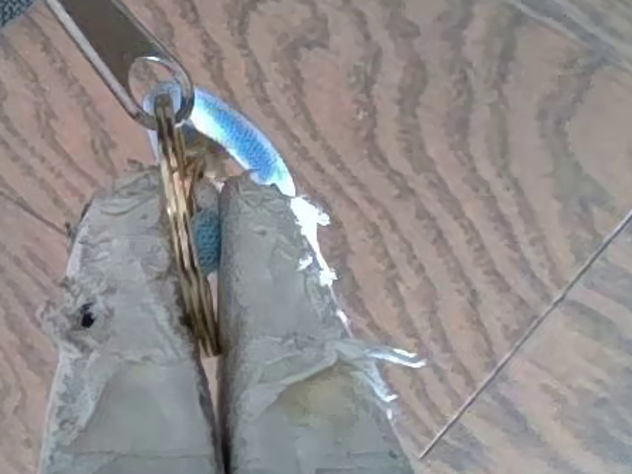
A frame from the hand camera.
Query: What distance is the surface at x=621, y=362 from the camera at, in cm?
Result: It's roughly 27.7 cm from the lens.
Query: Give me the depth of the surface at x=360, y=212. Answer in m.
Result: 0.276 m.
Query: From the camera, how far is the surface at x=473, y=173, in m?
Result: Somewhere near 0.266 m.
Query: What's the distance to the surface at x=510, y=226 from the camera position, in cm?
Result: I'd say 26.9 cm.
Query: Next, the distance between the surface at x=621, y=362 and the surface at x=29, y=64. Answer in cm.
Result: Just about 19.5 cm.
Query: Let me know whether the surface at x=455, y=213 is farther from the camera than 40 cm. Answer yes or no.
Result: no
